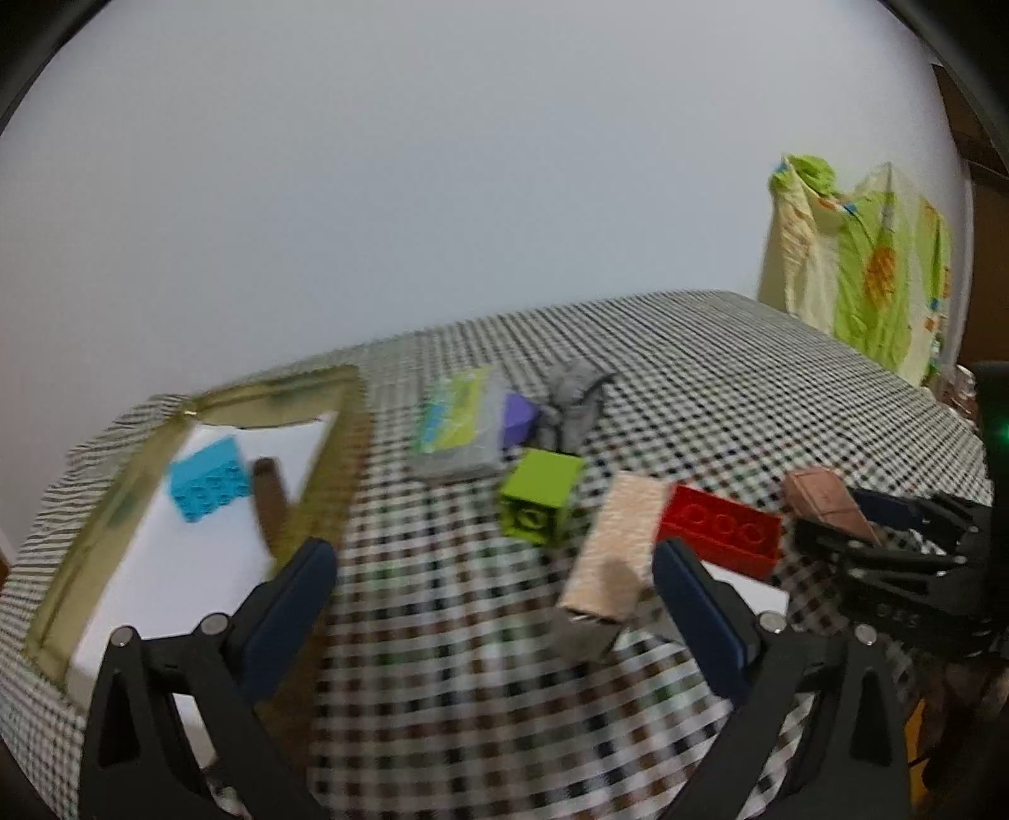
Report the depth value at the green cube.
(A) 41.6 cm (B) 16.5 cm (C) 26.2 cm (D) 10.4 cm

B

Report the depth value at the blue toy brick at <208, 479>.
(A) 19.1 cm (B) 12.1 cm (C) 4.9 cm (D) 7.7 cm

A

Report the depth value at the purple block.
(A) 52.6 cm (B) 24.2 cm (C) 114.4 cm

B

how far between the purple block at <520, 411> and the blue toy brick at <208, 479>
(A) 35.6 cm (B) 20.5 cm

B

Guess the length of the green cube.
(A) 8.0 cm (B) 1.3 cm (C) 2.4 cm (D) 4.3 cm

D

